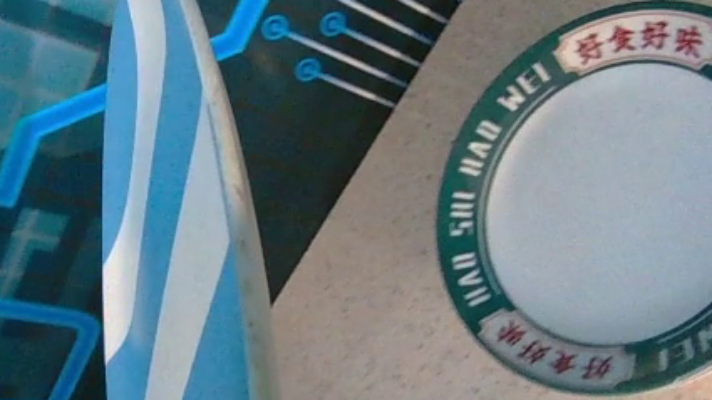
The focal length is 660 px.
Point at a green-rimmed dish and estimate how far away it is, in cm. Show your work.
Location: (624, 200)
Endpoints: (617, 5), (617, 394)
Span in pixels = 394 − 5 = 389 px
Actual span ≈ 19.6 cm
Distance from the camera = focal length × actual span / span in pixels = 660 × 19.6 / 389 = 33.3 cm
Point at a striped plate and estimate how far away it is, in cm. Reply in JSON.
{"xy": [180, 225], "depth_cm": 14.8}
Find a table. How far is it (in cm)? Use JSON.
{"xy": [414, 384], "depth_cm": 44.0}
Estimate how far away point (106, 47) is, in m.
0.42
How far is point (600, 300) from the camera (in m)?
0.33
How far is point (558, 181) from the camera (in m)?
0.37
